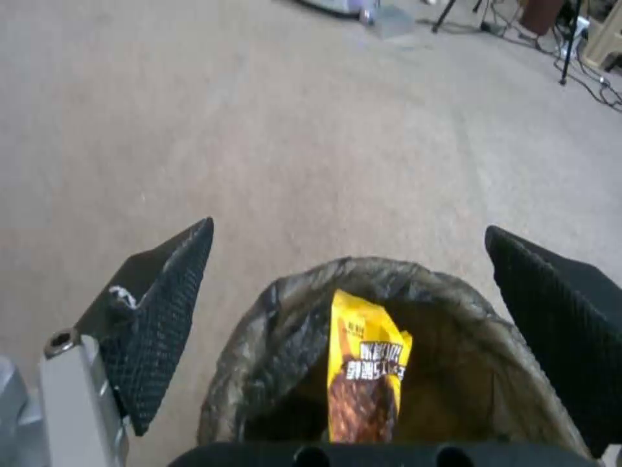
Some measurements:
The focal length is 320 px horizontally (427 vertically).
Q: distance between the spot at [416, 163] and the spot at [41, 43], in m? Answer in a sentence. The spot at [41, 43] lies at a distance from the spot at [416, 163] of about 0.90 m.
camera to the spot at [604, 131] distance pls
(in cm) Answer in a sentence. Seen from the camera, the spot at [604, 131] lies at a depth of 126 cm.
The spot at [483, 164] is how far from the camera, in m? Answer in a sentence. The spot at [483, 164] has a depth from the camera of 0.88 m.
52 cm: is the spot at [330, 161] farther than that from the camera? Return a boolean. True
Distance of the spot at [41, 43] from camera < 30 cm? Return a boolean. False
